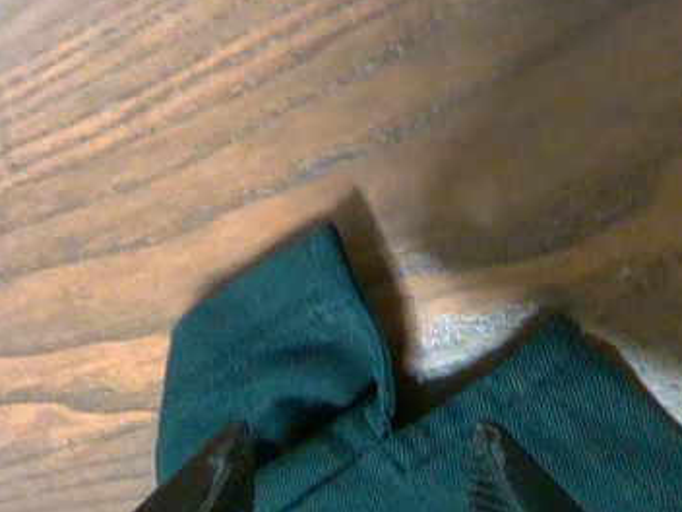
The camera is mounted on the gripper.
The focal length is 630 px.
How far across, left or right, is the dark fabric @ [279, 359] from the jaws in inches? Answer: 0.8 left
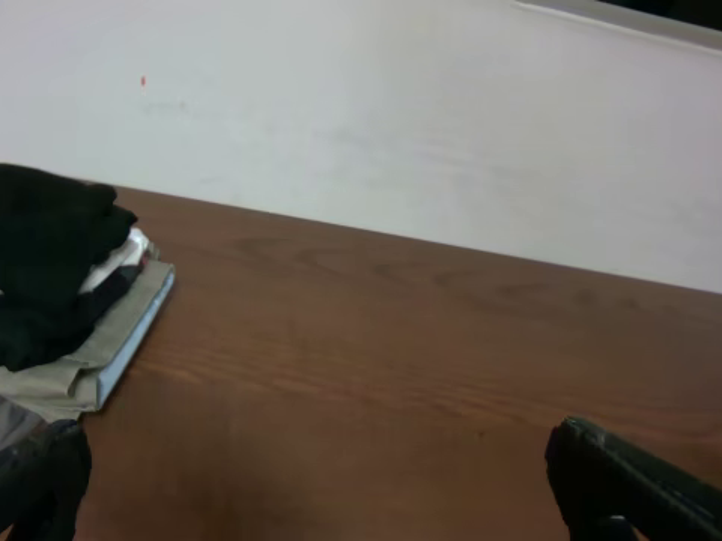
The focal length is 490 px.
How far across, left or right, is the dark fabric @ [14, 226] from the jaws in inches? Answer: 10.7 left
